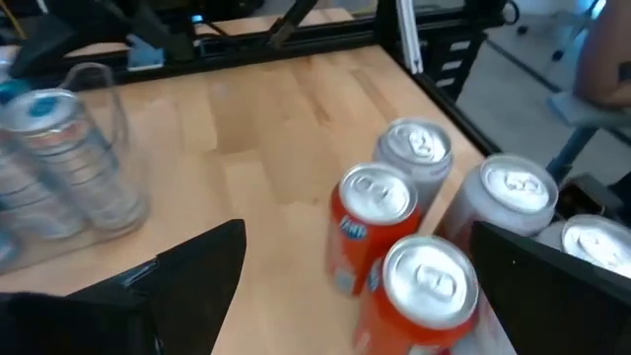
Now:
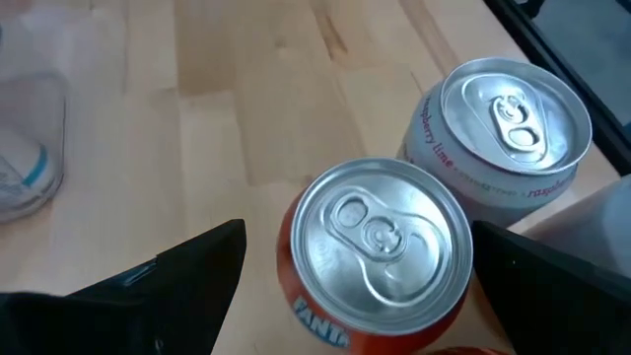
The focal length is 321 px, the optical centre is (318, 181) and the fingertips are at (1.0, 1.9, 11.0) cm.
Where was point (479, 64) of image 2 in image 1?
[401, 120]
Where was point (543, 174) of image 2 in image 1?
[434, 163]
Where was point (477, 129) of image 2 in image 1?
[403, 148]
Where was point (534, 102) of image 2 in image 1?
[428, 134]
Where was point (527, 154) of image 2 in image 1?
[426, 156]
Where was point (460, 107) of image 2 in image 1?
[395, 140]
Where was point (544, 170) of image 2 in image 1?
[435, 161]
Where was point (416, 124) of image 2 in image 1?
[376, 149]
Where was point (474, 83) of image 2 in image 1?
[401, 129]
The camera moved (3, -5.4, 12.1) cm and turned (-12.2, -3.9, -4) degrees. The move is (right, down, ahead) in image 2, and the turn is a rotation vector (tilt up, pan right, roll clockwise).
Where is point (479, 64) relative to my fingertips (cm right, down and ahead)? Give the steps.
In image 1: (401, 120)
Lens distortion: small
Without the rotation = (401, 120) rotated by (12.2, 3.9, 4) degrees = (438, 50)
Parallax in x = 438 - 479 = -41 px
Pixels from centre = 438 - 318 = 120 px
Depth = (focal length * move right - pixels from centre * move ahead) / parallax = (321 * 3 - 120 * 12.1) / (-41) = (963 - 1452) / (-41) = -489 / (-41) = 11.9 cm
Right of the camera = (x - centre x) * depth / focal length = (479 - 318) * 11.9 / 321 = 6.0 cm
Down from the camera = (y - centre y) * depth / focal length = (64 - 181) * 11.9 / 321 = -4.3 cm
From the fingertips = (right, down, depth) - fingertips = (6.0, -4.3, 11.9) - (1.0, 1.9, 11.0) = (5.0, -6.2, 0.9) cm
Between the fingers? no
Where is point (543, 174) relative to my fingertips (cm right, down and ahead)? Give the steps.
In image 1: (434, 163)
Lens distortion: small
Without the rotation = (434, 163) rotated by (12.2, 3.9, 4) degrees = (467, 101)
Parallax in x = 467 - 543 = -76 px
Pixels from centre = 467 - 318 = 149 px
Depth = (focal length * move right - pixels from centre * move ahead) / parallax = (321 * 3 - 149 * 12.1) / (-76) = (963 - 1802.9) / (-76) = -839.9 / (-76) = 11.1 cm
Right of the camera = (x - centre x) * depth / focal length = (543 - 318) * 11.1 / 321 = 7.8 cm
Down from the camera = (y - centre y) * depth / focal length = (174 - 181) * 11.1 / 321 = -0.2 cm
From the fingertips = (right, down, depth) - fingertips = (7.8, -0.2, 11.1) - (1.0, 1.9, 11.0) = (6.8, -2.1, 0.1) cm
Between the fingers? no
